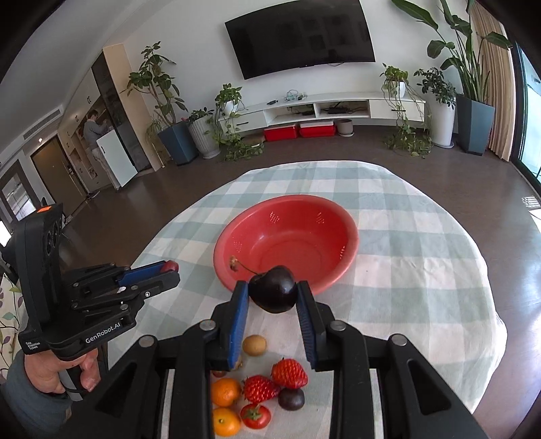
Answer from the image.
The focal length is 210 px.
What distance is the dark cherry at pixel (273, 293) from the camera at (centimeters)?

The depth is 11.0 cm.

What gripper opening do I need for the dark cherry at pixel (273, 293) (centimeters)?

Just about 2.8 cm.

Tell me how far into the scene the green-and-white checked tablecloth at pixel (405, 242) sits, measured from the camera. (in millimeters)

Maybe 275 mm.

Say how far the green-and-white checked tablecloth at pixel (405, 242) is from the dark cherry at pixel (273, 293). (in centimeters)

Close to 26.8 cm.

